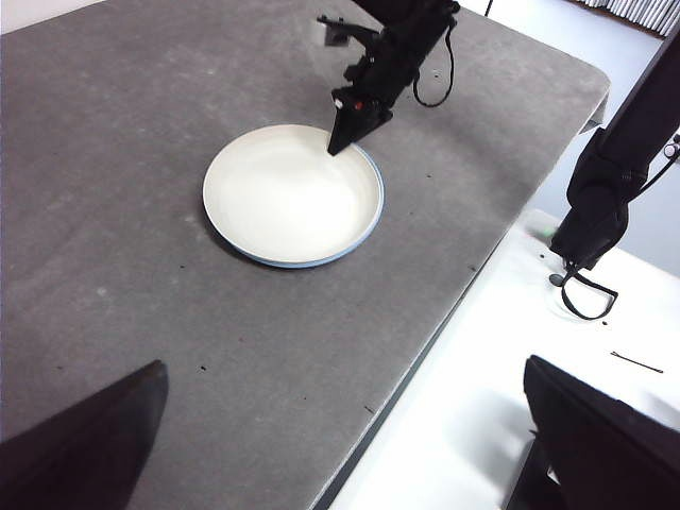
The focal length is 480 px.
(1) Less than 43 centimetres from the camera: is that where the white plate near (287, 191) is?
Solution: no
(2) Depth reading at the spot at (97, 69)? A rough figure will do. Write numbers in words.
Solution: seventy-one centimetres
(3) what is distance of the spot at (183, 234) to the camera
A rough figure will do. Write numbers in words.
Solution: fifty-five centimetres
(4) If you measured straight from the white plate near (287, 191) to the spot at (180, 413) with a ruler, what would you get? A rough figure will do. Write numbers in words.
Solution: twenty-nine centimetres
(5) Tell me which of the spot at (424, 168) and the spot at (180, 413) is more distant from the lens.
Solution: the spot at (424, 168)
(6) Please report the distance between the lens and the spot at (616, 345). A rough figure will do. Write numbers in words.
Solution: fifty-three centimetres
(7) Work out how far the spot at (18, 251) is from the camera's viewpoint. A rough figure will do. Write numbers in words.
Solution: fifty centimetres
